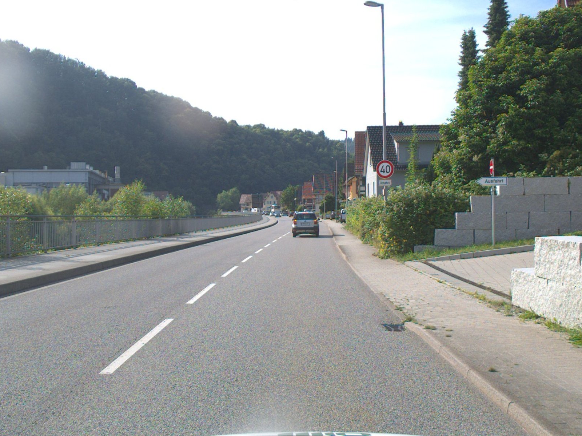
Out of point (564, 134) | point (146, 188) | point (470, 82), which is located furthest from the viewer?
point (146, 188)

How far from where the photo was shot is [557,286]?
24.4 feet

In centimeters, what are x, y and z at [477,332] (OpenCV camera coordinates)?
(228, 134, 720)

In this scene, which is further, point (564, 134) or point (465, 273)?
point (564, 134)

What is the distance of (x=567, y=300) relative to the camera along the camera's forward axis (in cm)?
714

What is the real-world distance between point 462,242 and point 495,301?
30.4 ft

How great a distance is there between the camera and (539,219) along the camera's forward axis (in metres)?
17.9

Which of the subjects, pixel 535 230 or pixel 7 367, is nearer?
pixel 7 367

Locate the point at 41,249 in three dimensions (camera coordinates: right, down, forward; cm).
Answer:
(-820, 100, 1933)

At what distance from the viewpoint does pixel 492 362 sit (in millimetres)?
5881

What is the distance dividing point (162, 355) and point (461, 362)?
3.20m

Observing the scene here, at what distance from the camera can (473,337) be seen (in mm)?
6845

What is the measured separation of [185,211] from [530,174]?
24325 millimetres

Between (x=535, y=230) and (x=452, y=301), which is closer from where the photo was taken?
(x=452, y=301)

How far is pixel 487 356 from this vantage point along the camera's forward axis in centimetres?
601

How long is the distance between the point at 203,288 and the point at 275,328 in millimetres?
4562

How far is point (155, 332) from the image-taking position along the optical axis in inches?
299

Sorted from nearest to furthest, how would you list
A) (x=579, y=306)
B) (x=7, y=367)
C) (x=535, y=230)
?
(x=7, y=367), (x=579, y=306), (x=535, y=230)

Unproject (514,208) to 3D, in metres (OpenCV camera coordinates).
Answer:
(6.86, -0.28, 18.03)

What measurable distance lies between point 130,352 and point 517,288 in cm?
562

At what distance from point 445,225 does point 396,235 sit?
5.21ft

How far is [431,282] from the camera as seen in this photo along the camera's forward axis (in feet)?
41.0

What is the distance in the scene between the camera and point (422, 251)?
1799cm
